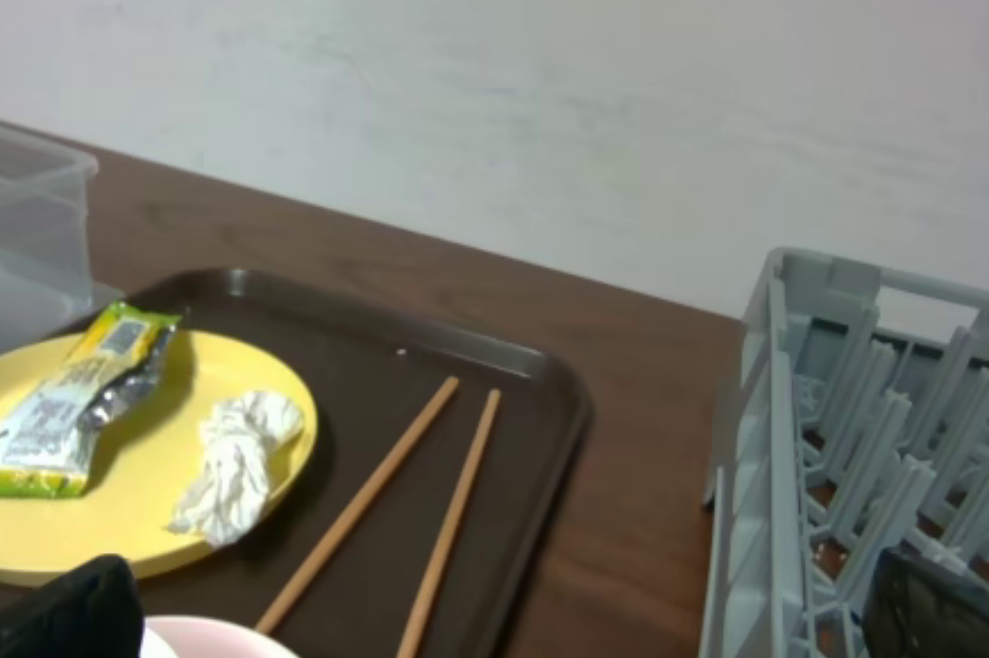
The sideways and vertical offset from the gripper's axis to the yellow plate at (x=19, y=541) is 195 mm left and 127 mm down.
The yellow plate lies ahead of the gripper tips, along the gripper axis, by 169 mm.
